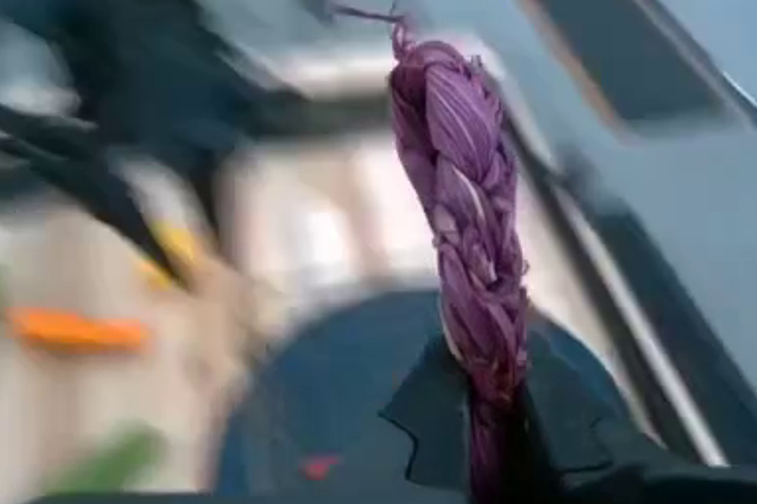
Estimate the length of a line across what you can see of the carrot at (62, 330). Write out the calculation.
Real span: about 12.2 cm
Opposite edges: (11, 323), (144, 341)
Span in the image = sqrt((144 - 11)^2 + (341 - 323)^2) = 134 px
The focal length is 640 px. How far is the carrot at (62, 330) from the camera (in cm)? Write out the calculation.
Depth = focal length * real span / span in the image = 640 * 12.2 / 134 = 58.3 cm
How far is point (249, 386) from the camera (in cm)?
58.1
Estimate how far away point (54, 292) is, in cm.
63.8
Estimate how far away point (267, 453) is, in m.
0.542
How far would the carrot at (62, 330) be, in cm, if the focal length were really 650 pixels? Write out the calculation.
Depth = focal length * real span / span in the image = 650 * 12.2 / 134 = 59.2 cm
